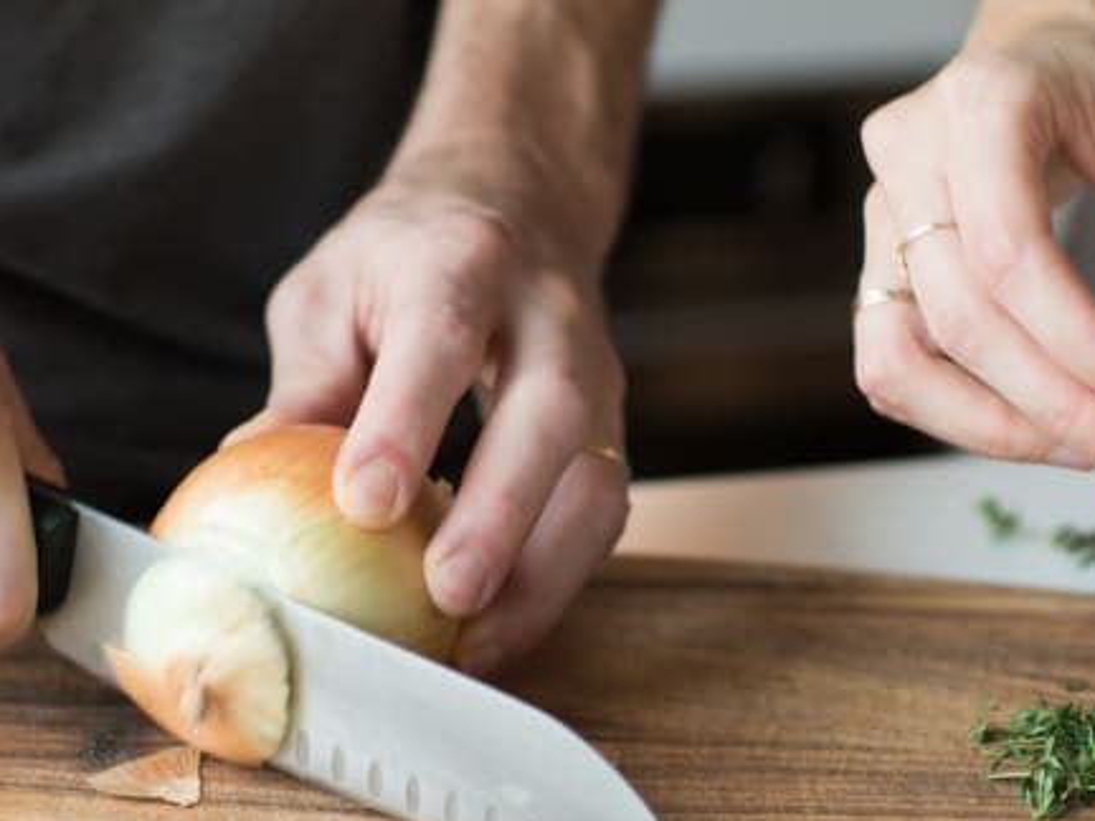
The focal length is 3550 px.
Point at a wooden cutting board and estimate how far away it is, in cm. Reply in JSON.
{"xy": [670, 695], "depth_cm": 87.5}
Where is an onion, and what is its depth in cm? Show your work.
Location: (252, 566)
Edge pixels: (143, 710), (442, 490)
Size in pixels = √((442 - 143)² + (710 - 490)²) = 371 px
Real size ≈ 8.9 cm
Depth = focal length · real size / size in pixels = 3550 · 8.9 / 371 = 85.2 cm
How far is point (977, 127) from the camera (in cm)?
80.1
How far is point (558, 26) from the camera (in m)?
1.044
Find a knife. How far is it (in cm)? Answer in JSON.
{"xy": [386, 723], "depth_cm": 81.0}
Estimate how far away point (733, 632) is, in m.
0.905
